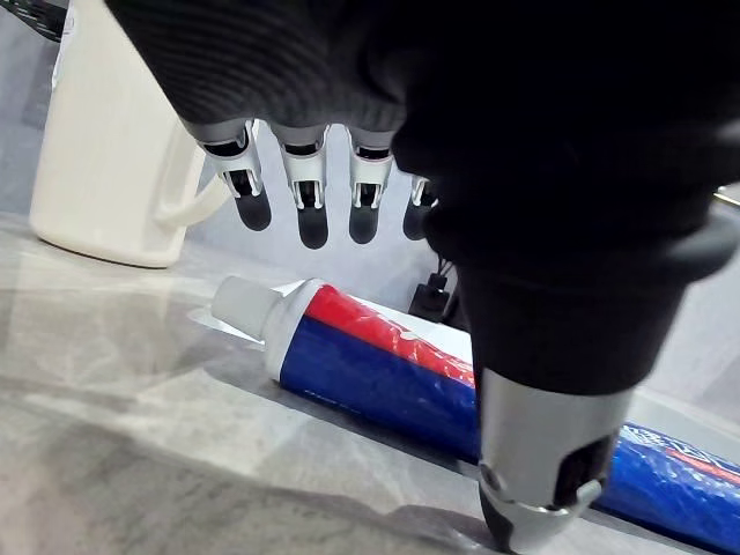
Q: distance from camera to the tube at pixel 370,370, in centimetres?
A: Somewhere near 11.0 cm.
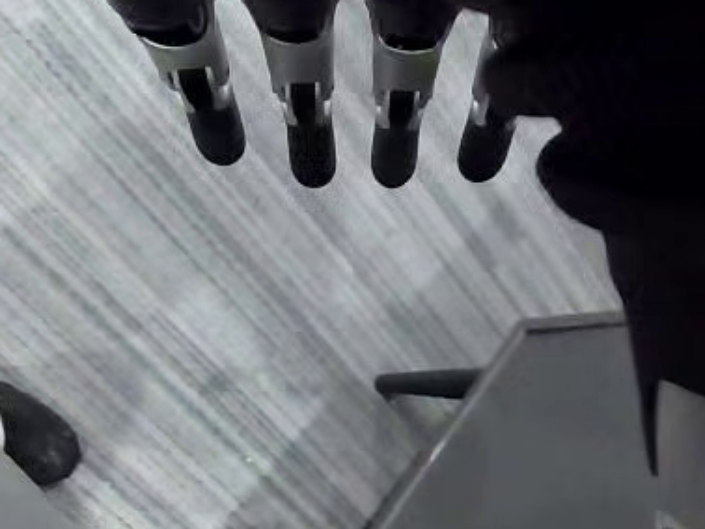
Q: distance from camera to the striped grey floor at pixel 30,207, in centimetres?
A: Somewhere near 56.2 cm.
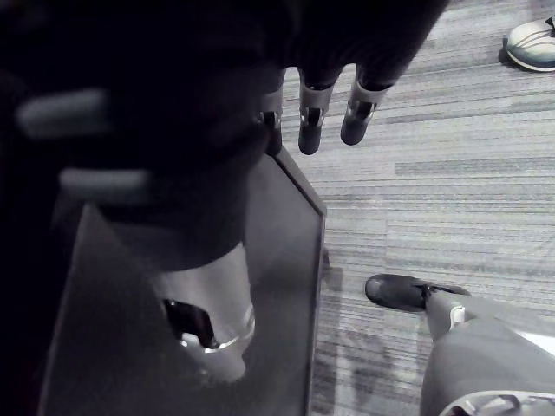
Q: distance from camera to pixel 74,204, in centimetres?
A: Somewhere near 6.2 cm.
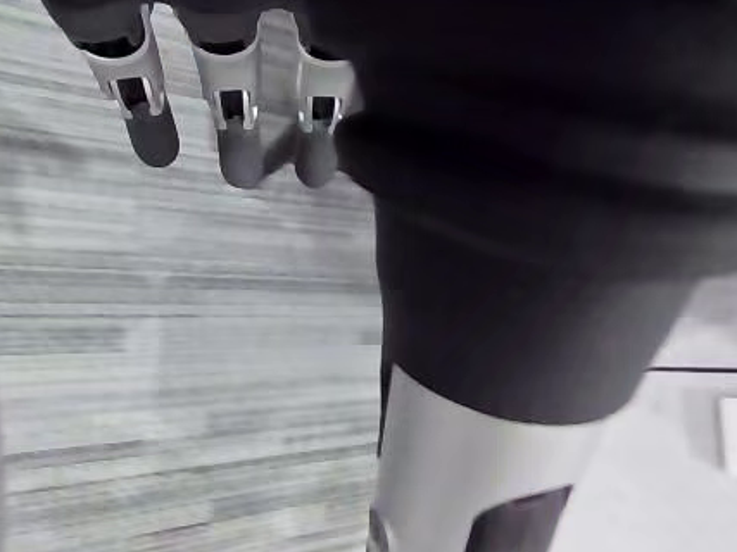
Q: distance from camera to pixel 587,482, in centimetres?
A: Somewhere near 78.5 cm.
